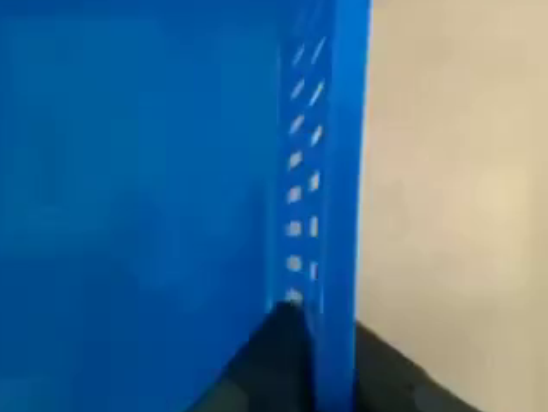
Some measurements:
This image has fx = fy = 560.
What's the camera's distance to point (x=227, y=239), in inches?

Its depth is about 5.4in.

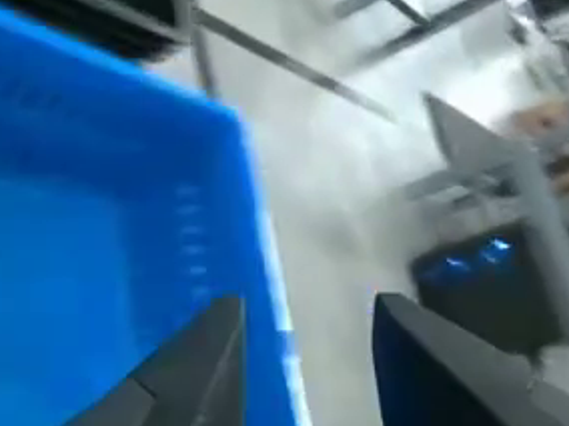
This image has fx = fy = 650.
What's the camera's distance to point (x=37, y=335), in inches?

Its depth is about 8.0in.

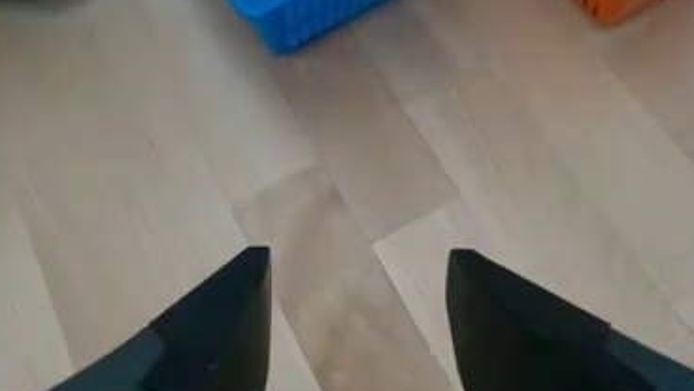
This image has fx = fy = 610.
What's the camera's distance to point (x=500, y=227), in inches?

Its depth is about 10.9in.

